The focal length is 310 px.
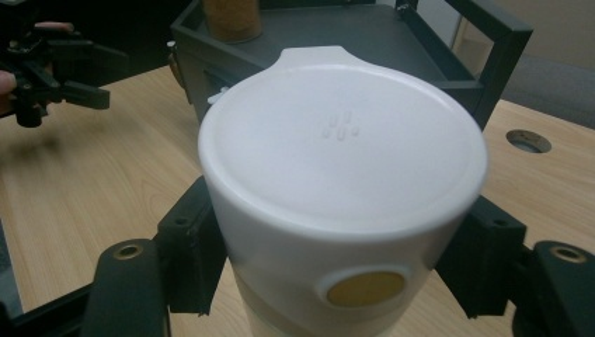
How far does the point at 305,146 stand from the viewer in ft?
0.201

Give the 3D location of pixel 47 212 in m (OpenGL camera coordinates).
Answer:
(-0.245, -0.044, -0.297)

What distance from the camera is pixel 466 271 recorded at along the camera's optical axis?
7.5 centimetres

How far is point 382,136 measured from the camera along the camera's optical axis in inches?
2.48

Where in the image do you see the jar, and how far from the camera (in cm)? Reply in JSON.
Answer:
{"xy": [337, 211], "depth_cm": 5.0}

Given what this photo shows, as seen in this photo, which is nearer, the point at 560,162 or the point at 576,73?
the point at 560,162

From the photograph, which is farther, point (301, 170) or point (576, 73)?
point (576, 73)

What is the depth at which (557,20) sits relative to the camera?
46.77 inches

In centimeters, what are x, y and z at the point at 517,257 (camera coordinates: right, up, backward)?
(5.0, -2.0, -6.8)

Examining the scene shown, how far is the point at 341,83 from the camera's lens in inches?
2.99

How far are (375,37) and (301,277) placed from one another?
327 mm

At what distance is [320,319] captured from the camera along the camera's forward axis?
0.065 meters

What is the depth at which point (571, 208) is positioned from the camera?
29.0 cm

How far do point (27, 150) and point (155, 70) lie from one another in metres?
0.243

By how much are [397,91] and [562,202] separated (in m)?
0.328

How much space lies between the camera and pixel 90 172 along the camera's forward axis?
0.340 m

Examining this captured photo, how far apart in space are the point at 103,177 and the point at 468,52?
2.125 m

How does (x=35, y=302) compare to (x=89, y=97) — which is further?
(x=89, y=97)
